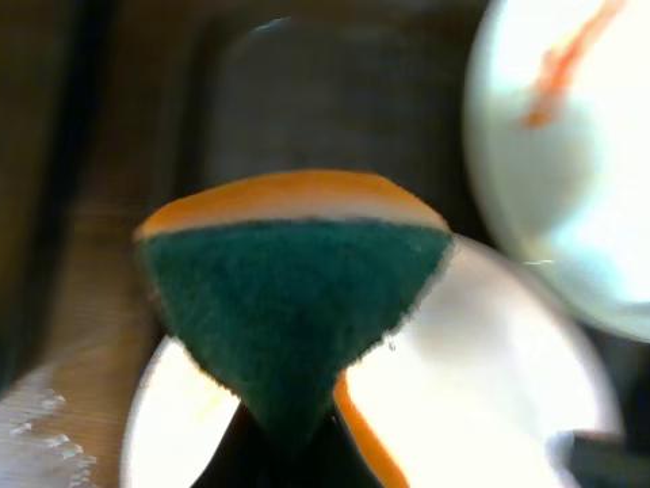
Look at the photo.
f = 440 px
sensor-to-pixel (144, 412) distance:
17 cm.
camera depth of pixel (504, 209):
20 cm.
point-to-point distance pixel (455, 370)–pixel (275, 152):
12 cm.
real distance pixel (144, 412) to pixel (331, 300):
14 cm.
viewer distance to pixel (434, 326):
19 cm.
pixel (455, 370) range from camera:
19 cm.
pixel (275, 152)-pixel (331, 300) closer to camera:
Pixel (331, 300).
